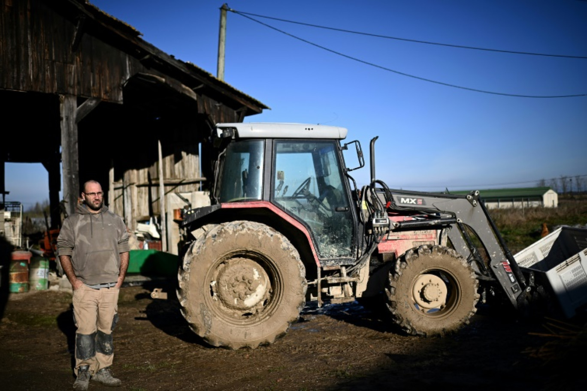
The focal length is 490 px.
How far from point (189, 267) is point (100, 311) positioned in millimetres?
944

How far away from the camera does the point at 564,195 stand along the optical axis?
60438 mm

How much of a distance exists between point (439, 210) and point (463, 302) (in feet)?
3.77

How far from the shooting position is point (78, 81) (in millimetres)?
9422

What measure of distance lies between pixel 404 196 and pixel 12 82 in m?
7.20

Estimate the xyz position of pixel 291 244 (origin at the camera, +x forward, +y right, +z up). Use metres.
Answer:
(5.39, -0.02, -0.53)

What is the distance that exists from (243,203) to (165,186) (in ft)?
27.5

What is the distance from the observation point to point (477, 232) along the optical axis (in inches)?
244

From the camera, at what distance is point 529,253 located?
7359mm

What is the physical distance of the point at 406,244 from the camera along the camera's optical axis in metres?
6.17

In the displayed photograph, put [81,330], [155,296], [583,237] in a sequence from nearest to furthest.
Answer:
1. [81,330]
2. [155,296]
3. [583,237]

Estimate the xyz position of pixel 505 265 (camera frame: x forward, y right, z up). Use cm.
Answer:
(609, 262, -87)

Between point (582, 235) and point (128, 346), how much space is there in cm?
623

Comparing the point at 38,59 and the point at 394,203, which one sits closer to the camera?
the point at 394,203

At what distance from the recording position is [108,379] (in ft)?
14.1

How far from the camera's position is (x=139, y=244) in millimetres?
12711

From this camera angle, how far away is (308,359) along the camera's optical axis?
4.93 meters

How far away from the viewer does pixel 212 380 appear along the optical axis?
4.34 m

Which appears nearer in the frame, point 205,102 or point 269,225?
point 269,225

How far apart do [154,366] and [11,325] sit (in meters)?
3.25

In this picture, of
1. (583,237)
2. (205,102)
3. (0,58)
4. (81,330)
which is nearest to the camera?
(81,330)

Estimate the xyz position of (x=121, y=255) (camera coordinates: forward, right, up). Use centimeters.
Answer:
(466, -163, -57)

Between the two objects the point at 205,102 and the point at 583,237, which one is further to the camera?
the point at 205,102
